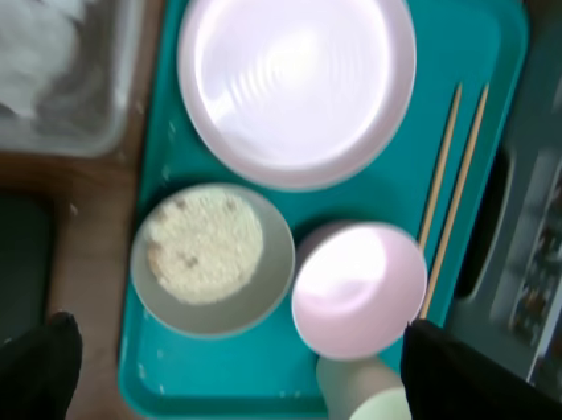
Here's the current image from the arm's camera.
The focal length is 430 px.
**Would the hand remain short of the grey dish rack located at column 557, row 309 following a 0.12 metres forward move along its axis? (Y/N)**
Y

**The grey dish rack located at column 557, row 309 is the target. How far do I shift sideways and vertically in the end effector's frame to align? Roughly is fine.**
10 inches right; 6 inches down

